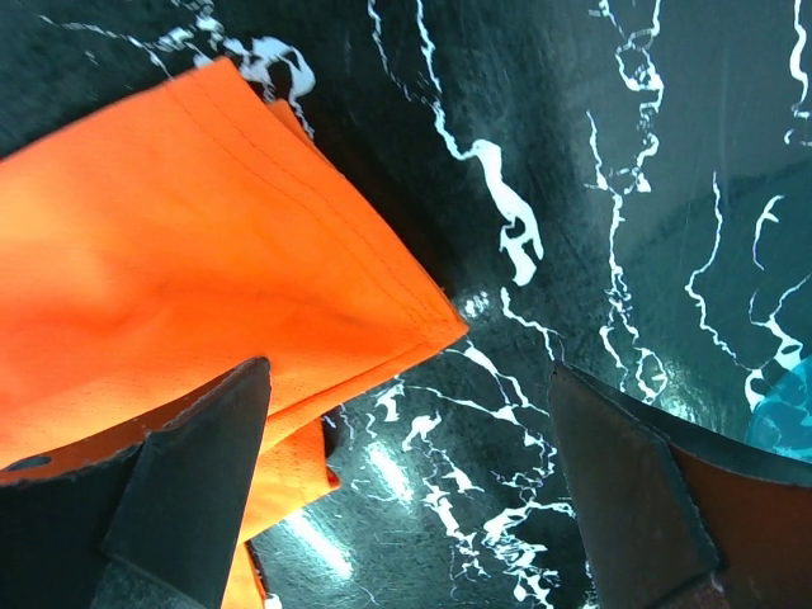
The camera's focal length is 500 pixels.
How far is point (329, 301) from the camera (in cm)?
15.1
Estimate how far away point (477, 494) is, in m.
0.230
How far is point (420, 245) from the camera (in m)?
0.163
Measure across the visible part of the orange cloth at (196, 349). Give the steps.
Actual span ≈ 14.4 cm
Endpoints: (28, 147), (319, 496)
Apparent span = √((319 - 28)² + (496 - 147)²) = 454 px
